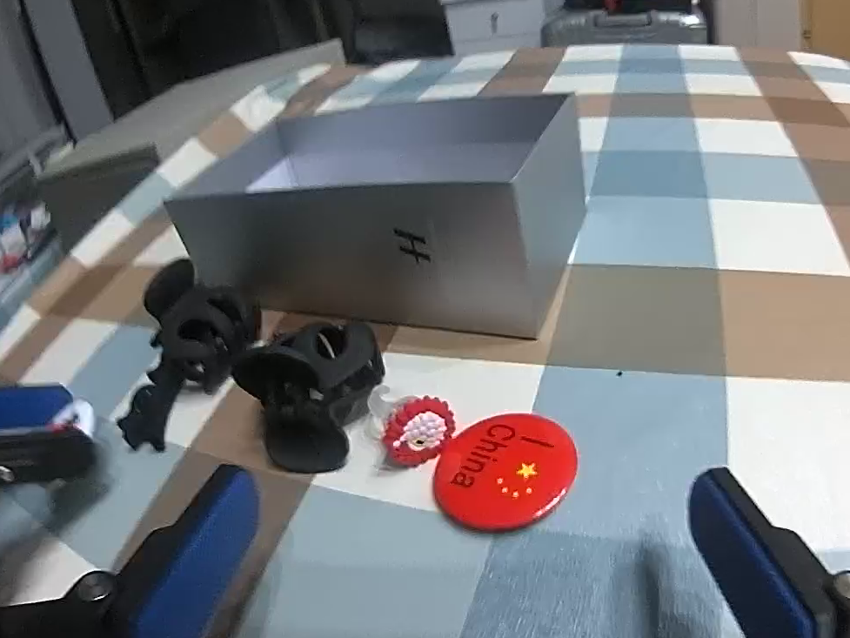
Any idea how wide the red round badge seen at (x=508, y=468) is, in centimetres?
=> I'd estimate 4.1 centimetres.
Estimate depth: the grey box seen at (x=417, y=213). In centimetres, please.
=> That's 17.9 centimetres.
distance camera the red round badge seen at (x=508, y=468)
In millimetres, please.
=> I'd estimate 148 millimetres.
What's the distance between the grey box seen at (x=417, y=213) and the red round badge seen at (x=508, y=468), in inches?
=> The distance is about 3.5 inches.
